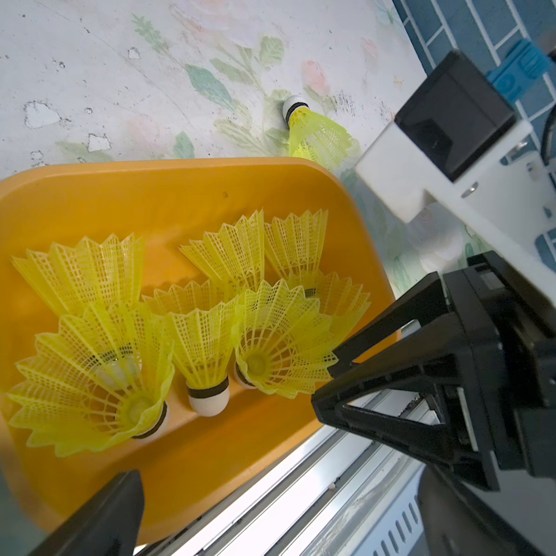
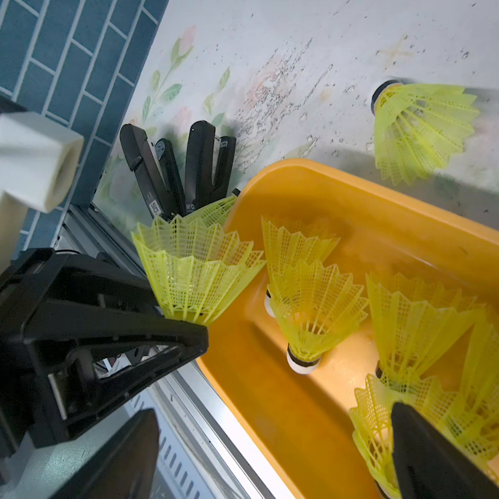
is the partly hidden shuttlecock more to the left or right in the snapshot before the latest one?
Left
